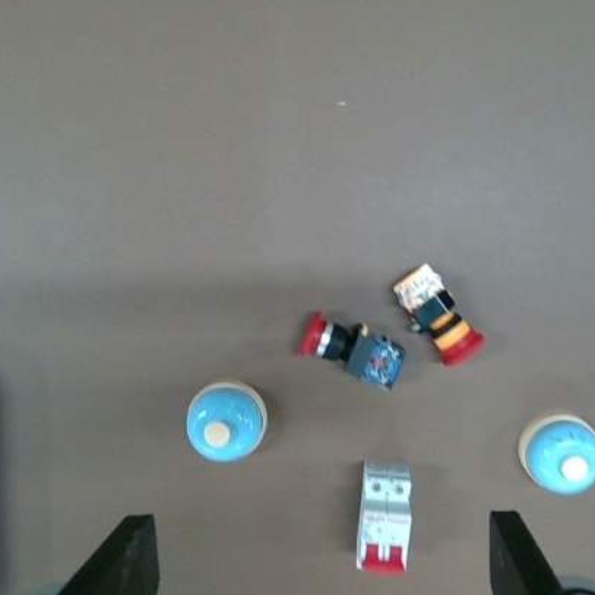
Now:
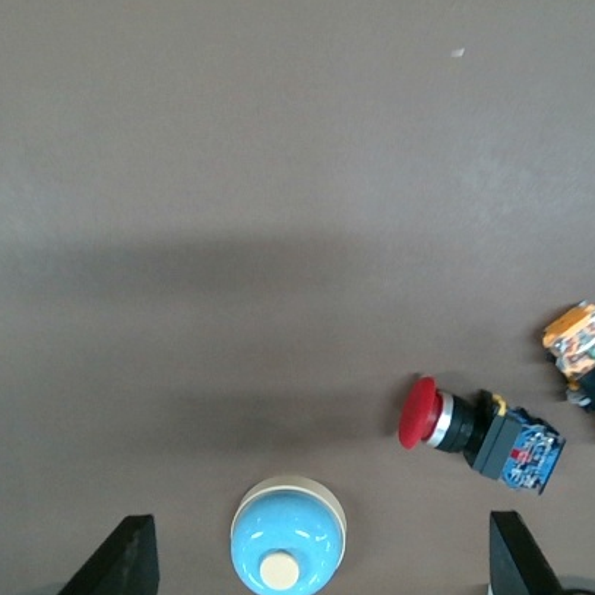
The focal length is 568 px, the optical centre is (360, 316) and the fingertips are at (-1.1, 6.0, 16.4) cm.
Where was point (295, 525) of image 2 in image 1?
[229, 408]
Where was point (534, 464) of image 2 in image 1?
[385, 368]
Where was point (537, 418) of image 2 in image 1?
[391, 340]
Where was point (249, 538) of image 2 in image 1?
[198, 416]
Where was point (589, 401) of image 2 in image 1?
[420, 327]
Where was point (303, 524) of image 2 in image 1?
[235, 408]
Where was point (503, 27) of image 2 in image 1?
[370, 87]
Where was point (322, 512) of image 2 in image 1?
[248, 401]
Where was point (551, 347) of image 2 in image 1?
[397, 291]
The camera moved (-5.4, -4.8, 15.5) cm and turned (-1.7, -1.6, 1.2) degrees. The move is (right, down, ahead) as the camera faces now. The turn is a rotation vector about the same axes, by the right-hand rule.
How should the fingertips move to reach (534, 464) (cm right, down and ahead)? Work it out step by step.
Match in image 1: (385, 368)
Lens distortion: small
With the camera's turn undone = (385, 368) rotated by (1.7, 1.6, -1.2) degrees = (402, 350)
Parallax in x = 402 - 534 = -132 px
Pixels from centre = 402 - 360 = 42 px
Depth = (focal length × move right - pixels from centre × move ahead) / parallax = (568 × (-5.4) - 42 × 15.5) / (-132) = (-3067.2 - 651) / (-132) = -3718.2 / (-132) = 28.2 cm
Right of the camera = (x - centre x) × depth / focal length = (534 - 360) × 28.2 / 568 = 8.6 cm
Down from the camera = (y - centre y) × depth / focal length = (464 - 316) × 28.2 / 568 = 7.3 cm
From the fingertips = (right, down, depth) - fingertips = (8.6, 7.3, 28.2) - (-1.1, 6.0, 16.4) = (9.7, 1.3, 11.8) cm
If I closed now, would that point be between the fingertips? no
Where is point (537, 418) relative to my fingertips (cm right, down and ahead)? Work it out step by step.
Match in image 1: (391, 340)
Lens distortion: small
With the camera's turn undone = (391, 340) rotated by (1.7, 1.6, -1.2) degrees = (407, 322)
Parallax in x = 407 - 537 = -130 px
Pixels from centre = 407 - 360 = 47 px
Depth = (focal length × move right - pixels from centre × move ahead) / parallax = (568 × (-5.4) - 47 × 15.5) / (-130) = (-3067.2 - 728.5) / (-130) = -3795.7 / (-130) = 29.2 cm
Right of the camera = (x - centre x) × depth / focal length = (537 - 360) × 29.2 / 568 = 9.1 cm
Down from the camera = (y - centre y) × depth / focal length = (418 - 316) × 29.2 / 568 = 5.2 cm
From the fingertips = (right, down, depth) - fingertips = (9.1, 5.2, 29.2) - (-1.1, 6.0, 16.4) = (10.2, -0.8, 12.8) cm
If I closed now, would that point be between the fingertips? no
